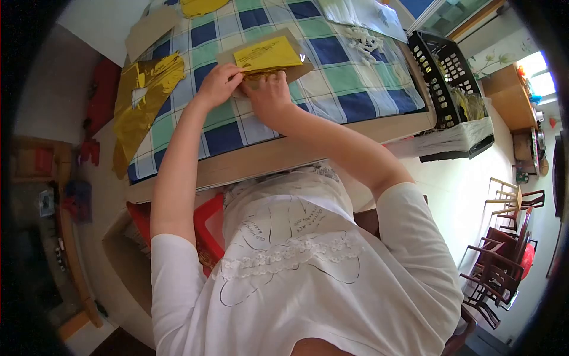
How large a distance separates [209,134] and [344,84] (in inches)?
12.24

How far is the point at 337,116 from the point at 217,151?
0.255 meters

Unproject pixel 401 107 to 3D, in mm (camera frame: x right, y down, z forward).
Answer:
(274, -170, 362)

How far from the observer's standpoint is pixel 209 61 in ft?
1.130

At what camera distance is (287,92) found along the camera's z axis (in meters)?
0.292

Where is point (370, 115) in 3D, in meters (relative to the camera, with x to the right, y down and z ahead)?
(0.180, -0.135, 0.360)

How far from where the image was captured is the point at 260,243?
272mm

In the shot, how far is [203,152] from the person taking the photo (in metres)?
0.345

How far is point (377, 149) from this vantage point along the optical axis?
9.71 inches

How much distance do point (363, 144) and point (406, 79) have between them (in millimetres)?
346

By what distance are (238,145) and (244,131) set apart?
0.029m

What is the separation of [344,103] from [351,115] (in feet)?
0.105

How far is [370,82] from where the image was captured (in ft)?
1.184

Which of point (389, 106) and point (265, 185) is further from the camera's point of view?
point (265, 185)

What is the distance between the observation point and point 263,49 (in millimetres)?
338

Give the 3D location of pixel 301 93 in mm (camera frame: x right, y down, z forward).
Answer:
(26, -175, 357)

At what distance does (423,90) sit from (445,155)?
243mm

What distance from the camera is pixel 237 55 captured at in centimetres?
34.7

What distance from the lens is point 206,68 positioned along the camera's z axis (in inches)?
13.69
